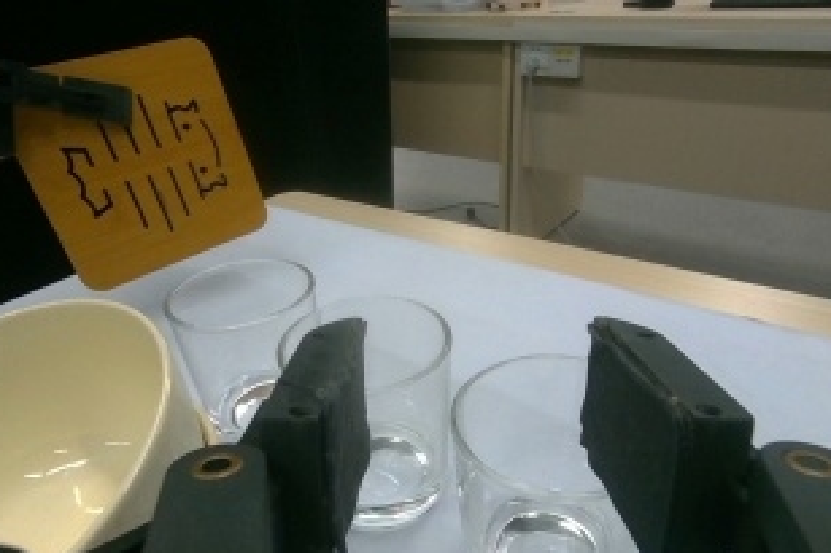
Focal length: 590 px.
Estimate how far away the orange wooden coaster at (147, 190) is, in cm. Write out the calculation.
Real size ~ 14.0 cm
Edges: (36, 191), (234, 119)
Size in the image = sqrt((234 - 36)**2 + (191 - 119)**2) = 211 px
Distance from the camera = focal length * real size / size in the image = 590 * 14.0 / 211 = 39.1 cm
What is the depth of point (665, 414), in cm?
7.7
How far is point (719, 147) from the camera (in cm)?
148.6
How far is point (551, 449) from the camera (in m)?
0.245
